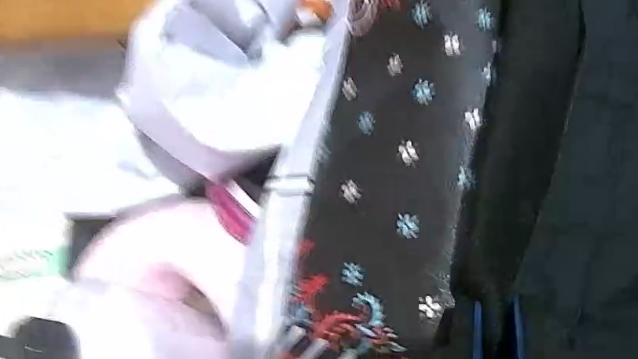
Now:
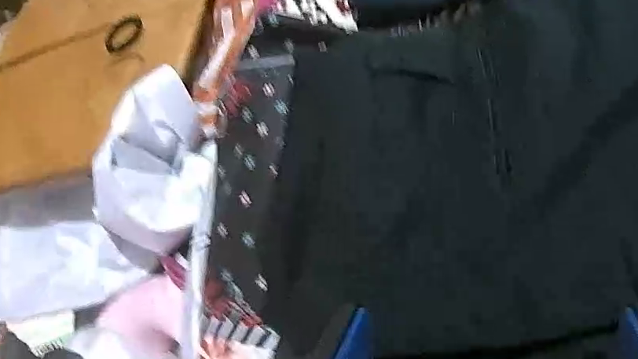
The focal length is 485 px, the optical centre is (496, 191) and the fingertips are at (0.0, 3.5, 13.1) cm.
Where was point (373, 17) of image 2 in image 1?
out of view
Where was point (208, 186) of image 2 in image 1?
[316, 103]
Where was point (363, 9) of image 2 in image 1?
out of view
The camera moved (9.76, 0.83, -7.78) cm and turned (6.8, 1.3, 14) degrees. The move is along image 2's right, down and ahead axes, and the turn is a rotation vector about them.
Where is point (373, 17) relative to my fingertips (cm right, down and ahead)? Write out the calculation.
Same point in image 1: out of view, so can't triangulate
Depth by eye ≈ 31.4 cm
Right of the camera ≈ -8.5 cm
Down from the camera ≈ -12.1 cm
Offset = (right, down, depth) - fingertips = (-8.5, -12.1, 31.4) - (0.0, 3.5, 13.1) = (-8.5, -15.6, 18.3) cm
If I closed now, would that point be between the fingertips? no
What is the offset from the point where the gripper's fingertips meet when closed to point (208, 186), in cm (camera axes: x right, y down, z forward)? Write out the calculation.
Same point in image 1: (316, 103)
Lens distortion: too large to triangulate
Depth by eye ≈ 25.9 cm
Right of the camera ≈ -17.6 cm
Down from the camera ≈ -0.3 cm
Offset = (right, down, depth) - fingertips = (-17.6, -0.3, 25.9) - (0.0, 3.5, 13.1) = (-17.6, -3.8, 12.8) cm
If I closed now, would that point be between the fingertips? no
